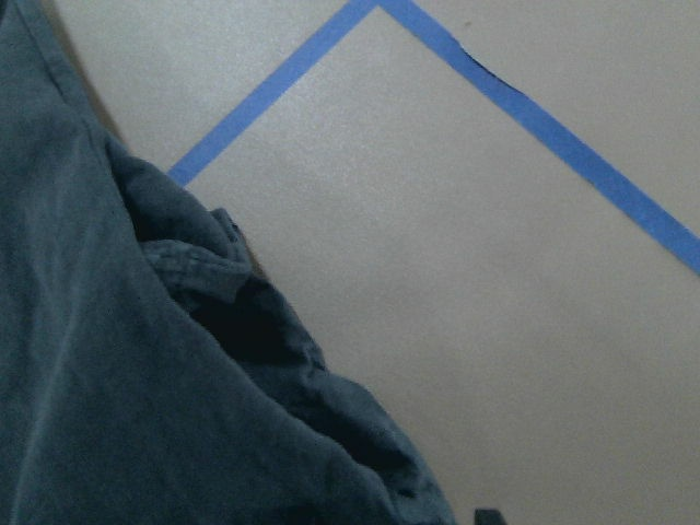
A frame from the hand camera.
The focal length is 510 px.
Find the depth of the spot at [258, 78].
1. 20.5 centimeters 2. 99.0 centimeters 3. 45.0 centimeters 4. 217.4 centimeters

1

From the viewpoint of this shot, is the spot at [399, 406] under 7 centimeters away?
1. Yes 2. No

2

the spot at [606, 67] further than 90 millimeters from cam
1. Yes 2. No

1

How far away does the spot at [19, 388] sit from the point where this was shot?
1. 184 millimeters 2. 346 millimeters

1

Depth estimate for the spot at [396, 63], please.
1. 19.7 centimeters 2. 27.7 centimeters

1

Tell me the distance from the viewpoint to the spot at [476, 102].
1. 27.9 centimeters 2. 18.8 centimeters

2

